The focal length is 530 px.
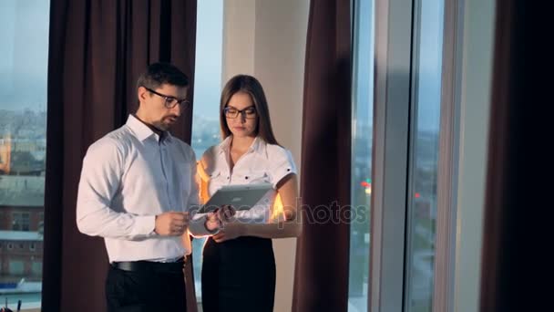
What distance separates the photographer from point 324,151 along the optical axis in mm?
2783

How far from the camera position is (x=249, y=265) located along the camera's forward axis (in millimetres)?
2029

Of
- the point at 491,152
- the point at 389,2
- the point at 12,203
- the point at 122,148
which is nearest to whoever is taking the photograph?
the point at 491,152

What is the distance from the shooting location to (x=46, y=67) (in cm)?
299

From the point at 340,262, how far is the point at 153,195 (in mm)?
1249

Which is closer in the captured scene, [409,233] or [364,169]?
[409,233]

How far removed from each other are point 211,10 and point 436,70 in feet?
4.93

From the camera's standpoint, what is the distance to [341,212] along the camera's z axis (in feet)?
9.02

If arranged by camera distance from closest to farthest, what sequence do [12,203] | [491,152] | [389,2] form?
1. [491,152]
2. [389,2]
3. [12,203]

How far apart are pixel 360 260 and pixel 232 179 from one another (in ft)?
4.50

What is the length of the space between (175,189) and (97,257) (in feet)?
3.93

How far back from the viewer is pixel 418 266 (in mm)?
2508

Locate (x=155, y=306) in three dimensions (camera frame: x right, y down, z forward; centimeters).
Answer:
(-42, 52, 182)

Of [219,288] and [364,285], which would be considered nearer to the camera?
[219,288]

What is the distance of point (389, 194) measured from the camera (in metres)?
2.51

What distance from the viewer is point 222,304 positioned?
2.05 metres

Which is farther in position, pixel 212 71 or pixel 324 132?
pixel 212 71

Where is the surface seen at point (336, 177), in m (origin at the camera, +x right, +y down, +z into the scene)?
(0.32, 0.11, 2.80)

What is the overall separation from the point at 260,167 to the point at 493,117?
3.25ft

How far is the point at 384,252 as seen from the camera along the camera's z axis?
2.51 meters

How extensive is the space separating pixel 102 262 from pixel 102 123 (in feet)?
2.48

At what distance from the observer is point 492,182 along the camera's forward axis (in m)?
1.35

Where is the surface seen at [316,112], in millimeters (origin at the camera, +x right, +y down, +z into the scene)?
(205, -224, 2736)
